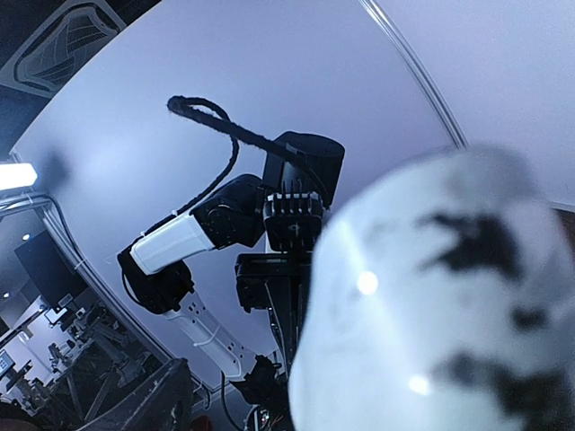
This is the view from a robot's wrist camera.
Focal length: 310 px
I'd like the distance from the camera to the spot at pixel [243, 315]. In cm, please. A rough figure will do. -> The camera is 76 centimetres from the spot at pixel [243, 315].
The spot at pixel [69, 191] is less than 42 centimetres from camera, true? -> Nope.
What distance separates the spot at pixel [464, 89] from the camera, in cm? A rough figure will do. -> Somewhere near 61 centimetres.
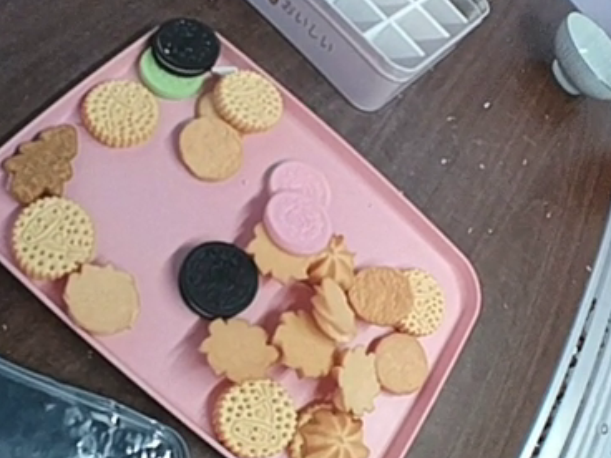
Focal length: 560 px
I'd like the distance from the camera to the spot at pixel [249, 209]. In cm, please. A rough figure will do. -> The camera is 35 centimetres from the spot at pixel [249, 209].
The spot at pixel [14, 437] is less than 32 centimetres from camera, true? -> Yep.
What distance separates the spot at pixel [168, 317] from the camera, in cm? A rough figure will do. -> Somewhere near 31 centimetres.
